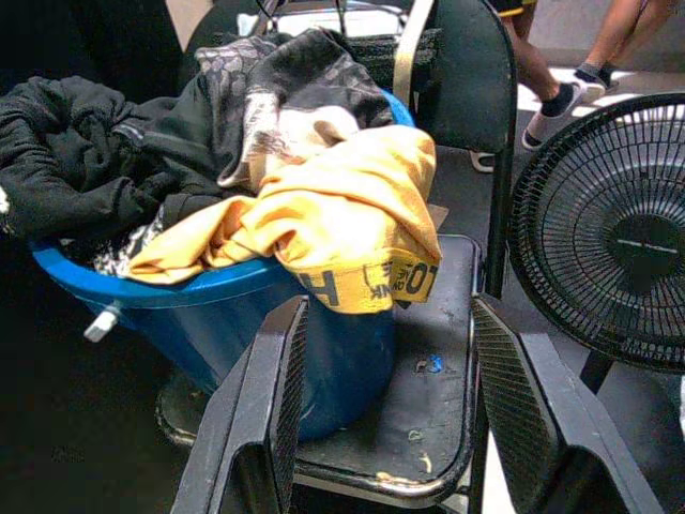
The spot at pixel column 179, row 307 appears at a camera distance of twenty-seven centimetres.
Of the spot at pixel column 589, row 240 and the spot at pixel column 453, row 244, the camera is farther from the spot at pixel column 453, row 244.
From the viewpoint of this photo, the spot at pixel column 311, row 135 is twenty-eight centimetres away.
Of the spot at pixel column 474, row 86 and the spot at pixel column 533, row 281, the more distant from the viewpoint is the spot at pixel column 533, row 281.
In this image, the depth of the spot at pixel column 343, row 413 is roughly forty-six centimetres.
